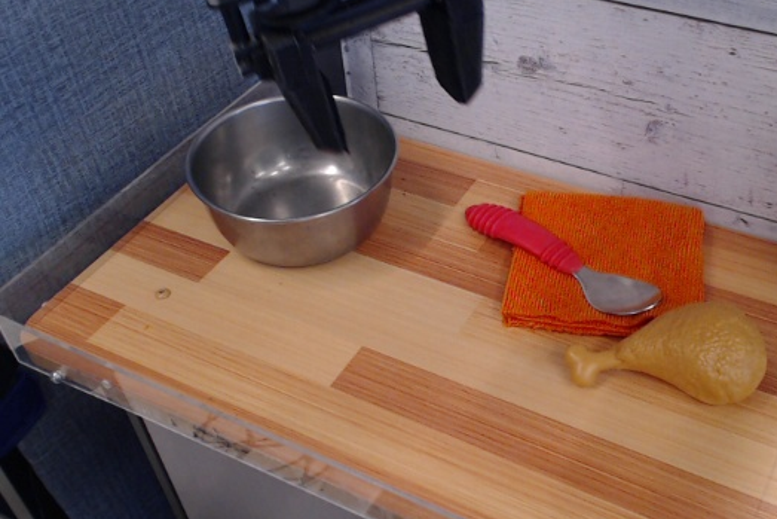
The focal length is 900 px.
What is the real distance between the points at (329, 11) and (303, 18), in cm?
0.9
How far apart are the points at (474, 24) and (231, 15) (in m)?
0.086
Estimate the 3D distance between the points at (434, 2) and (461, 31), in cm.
1.4
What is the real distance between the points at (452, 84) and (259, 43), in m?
0.078
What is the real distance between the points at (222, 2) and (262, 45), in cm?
2.1
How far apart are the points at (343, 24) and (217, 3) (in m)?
0.044
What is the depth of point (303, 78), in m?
0.313
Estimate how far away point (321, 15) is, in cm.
31.3
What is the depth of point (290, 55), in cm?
30.6
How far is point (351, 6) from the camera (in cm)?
31.5
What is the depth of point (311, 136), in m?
0.331
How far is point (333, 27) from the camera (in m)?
0.317
